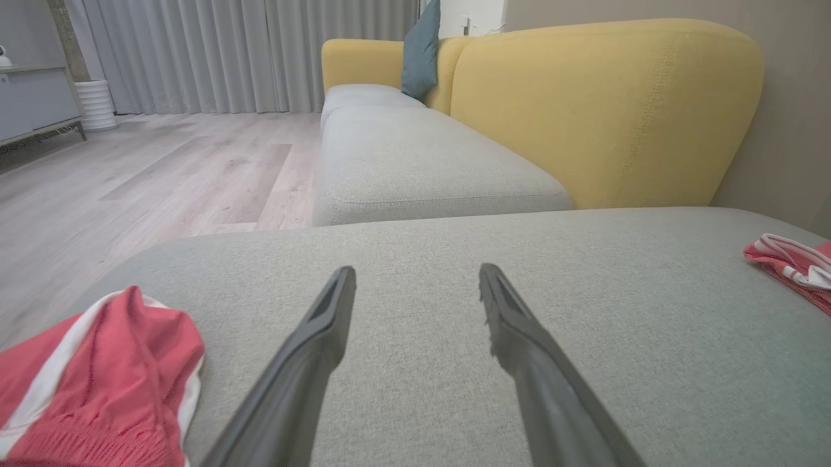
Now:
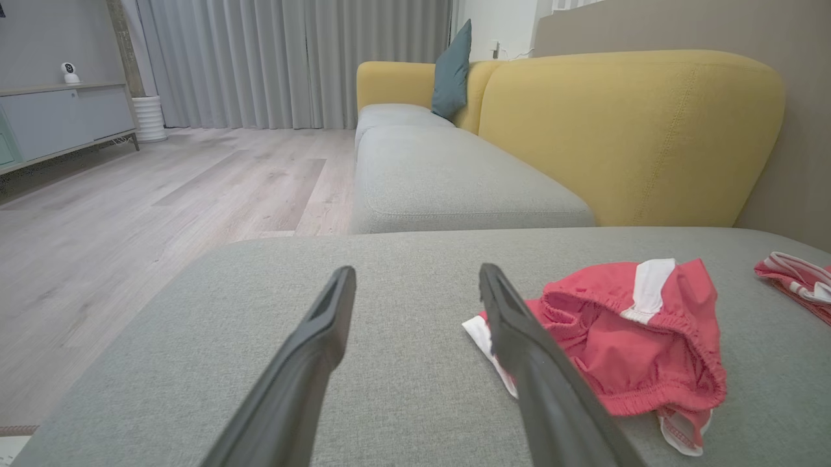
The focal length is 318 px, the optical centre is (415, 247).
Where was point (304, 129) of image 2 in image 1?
[268, 113]
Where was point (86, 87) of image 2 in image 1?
[19, 71]
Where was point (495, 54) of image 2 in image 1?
[465, 31]
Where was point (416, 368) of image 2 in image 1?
[367, 398]
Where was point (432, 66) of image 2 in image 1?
[401, 43]
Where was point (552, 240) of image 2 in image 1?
[528, 227]
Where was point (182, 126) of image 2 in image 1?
[135, 113]
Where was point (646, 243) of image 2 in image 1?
[628, 227]
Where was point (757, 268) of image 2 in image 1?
[747, 252]
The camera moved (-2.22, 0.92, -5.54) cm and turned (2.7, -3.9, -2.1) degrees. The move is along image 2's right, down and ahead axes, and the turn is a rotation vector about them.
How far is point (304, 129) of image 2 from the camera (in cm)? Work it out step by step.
In image 1: (268, 113)
Lens distortion: small
Corrected for the turn = (268, 113) rotated by (-2.7, 3.9, 2.1) degrees = (300, 129)
Parallax in x = 300 - 304 = -4 px, too small to triangulate
Depth ~ 351.0 cm
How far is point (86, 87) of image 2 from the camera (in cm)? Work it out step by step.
In image 1: (19, 71)
Lens distortion: too large to triangulate
Depth ~ 189.7 cm
